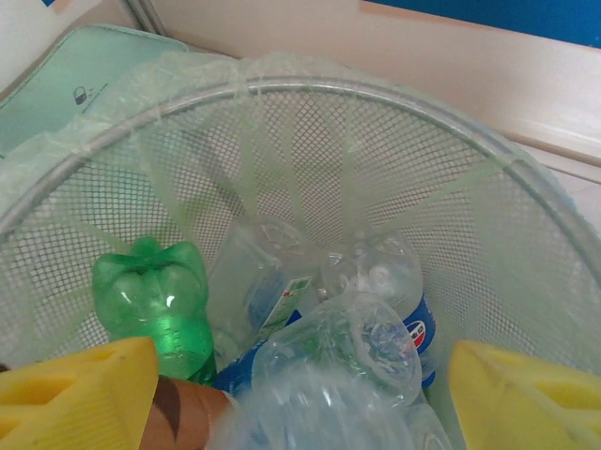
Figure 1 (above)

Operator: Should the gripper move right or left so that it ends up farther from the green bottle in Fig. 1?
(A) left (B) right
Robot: (B)
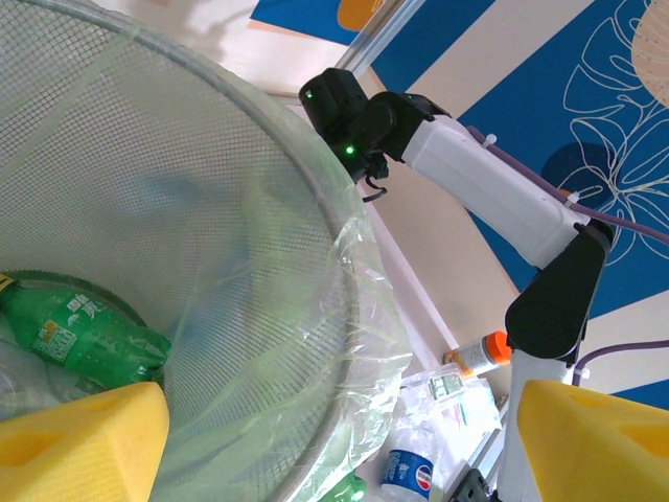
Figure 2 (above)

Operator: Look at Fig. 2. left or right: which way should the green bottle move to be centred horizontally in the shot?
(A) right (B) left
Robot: (A)
